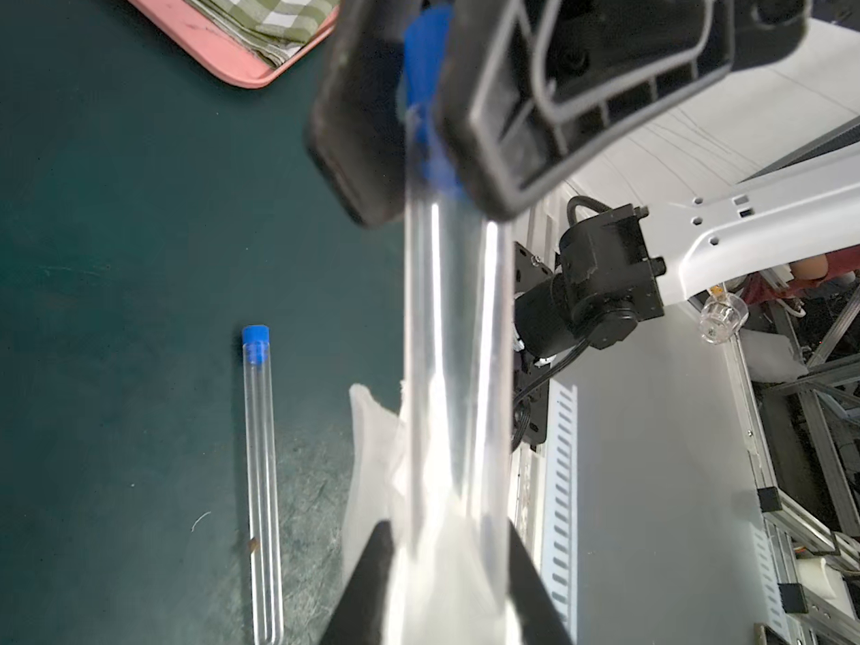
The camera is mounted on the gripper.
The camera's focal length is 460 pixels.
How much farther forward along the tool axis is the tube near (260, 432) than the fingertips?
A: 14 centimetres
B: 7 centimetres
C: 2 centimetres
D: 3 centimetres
A
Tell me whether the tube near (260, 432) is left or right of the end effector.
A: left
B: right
A
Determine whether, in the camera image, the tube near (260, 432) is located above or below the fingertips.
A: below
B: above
B
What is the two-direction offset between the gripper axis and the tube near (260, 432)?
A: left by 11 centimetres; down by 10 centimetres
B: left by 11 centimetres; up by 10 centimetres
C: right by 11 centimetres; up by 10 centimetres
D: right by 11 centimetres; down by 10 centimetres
A
